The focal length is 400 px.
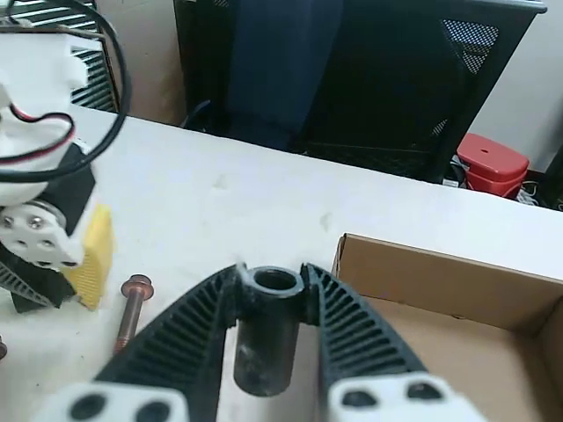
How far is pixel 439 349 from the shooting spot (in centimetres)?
26.9

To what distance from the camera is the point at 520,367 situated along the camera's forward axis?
0.878 ft

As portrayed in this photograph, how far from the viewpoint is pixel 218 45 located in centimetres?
66.7

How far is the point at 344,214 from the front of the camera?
0.380 m

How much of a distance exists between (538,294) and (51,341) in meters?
0.313

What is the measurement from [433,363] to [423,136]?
55.4cm

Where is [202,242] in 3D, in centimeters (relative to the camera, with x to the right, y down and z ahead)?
(-7.0, 2.5, 32.0)

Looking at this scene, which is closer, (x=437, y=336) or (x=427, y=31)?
(x=437, y=336)

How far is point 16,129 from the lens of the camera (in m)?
0.141

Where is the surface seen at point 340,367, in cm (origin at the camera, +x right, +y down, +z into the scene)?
(1.1, 3.2, 8.2)

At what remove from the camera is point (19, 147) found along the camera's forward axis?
0.141m

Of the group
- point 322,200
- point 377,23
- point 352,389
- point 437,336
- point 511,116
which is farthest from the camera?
point 511,116

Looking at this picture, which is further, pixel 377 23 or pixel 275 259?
pixel 377 23

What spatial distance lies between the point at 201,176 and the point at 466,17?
46.0 cm

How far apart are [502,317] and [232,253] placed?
20.6 cm

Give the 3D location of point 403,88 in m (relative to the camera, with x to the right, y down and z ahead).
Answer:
(0.189, -0.205, 0.663)

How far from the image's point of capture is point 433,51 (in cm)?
61.7

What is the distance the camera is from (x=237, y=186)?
1.285 ft

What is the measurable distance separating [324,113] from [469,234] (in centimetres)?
37.5

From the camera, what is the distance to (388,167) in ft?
2.528

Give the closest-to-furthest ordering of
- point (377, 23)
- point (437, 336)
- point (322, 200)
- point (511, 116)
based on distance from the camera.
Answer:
1. point (437, 336)
2. point (322, 200)
3. point (377, 23)
4. point (511, 116)

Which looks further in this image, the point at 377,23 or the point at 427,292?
the point at 377,23

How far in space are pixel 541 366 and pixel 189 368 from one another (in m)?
0.281
